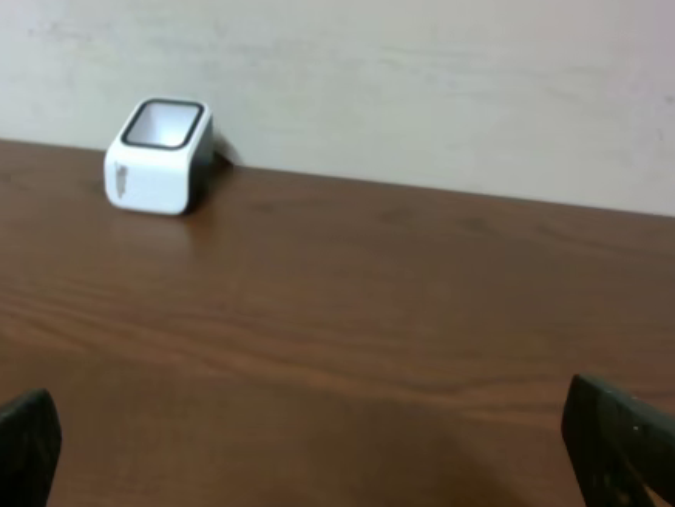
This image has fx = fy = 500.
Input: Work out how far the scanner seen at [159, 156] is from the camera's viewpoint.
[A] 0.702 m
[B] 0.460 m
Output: [B] 0.460 m
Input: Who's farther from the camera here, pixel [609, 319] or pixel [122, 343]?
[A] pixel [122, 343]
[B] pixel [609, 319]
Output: [B] pixel [609, 319]
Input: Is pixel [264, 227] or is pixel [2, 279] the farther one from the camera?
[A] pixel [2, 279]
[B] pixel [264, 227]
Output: [B] pixel [264, 227]
